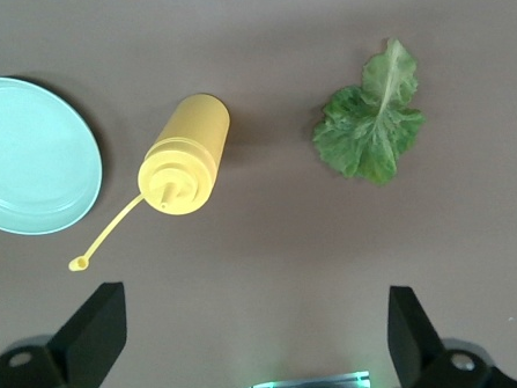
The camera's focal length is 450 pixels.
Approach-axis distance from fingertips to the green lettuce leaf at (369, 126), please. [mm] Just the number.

354

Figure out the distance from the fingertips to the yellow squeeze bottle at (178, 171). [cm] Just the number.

21.4

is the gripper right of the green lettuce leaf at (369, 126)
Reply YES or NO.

NO.

